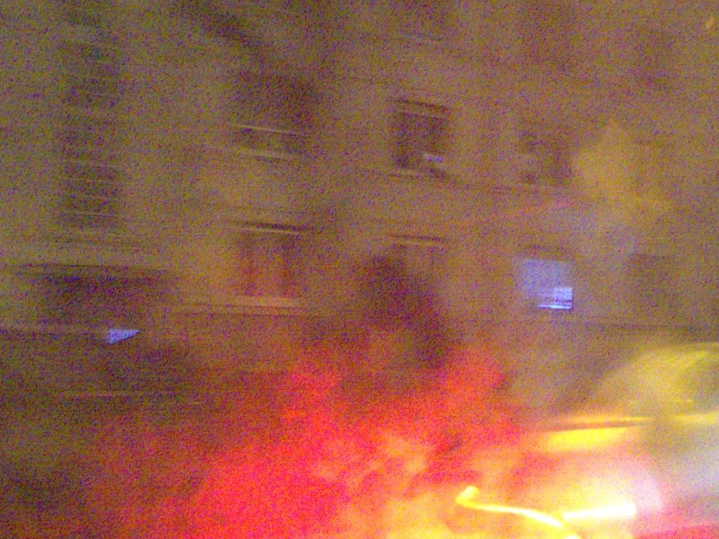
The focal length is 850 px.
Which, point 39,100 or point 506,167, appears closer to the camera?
point 39,100

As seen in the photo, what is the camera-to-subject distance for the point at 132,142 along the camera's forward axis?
58.3 ft

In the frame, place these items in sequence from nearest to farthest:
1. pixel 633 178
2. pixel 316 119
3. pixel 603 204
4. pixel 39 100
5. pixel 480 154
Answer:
pixel 316 119 < pixel 39 100 < pixel 480 154 < pixel 603 204 < pixel 633 178

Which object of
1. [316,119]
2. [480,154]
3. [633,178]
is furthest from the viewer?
[633,178]

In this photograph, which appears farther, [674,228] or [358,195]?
[674,228]

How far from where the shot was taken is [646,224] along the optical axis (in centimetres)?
2238

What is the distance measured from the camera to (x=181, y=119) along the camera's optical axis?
1798 centimetres

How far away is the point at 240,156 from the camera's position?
721 inches

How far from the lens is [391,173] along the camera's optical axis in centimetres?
1966

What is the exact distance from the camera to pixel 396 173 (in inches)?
775

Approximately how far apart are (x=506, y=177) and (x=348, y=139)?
4112 millimetres

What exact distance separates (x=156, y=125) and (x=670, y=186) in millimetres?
13649

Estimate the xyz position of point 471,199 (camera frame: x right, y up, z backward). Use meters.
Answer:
(2.75, 1.61, -20.39)

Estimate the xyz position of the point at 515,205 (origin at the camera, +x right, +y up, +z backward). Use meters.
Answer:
(3.90, 1.53, -20.82)

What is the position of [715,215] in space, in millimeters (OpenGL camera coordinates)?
(10423, 1566, -23798)

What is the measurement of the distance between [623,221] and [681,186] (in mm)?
2335

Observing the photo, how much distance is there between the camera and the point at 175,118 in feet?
58.8

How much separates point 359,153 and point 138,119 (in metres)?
4.60

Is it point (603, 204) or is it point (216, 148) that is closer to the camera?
point (216, 148)

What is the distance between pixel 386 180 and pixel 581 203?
5.53m

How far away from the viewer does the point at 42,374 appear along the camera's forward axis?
70.3 inches

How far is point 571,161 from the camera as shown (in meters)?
21.6

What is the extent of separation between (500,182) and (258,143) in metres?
5.96
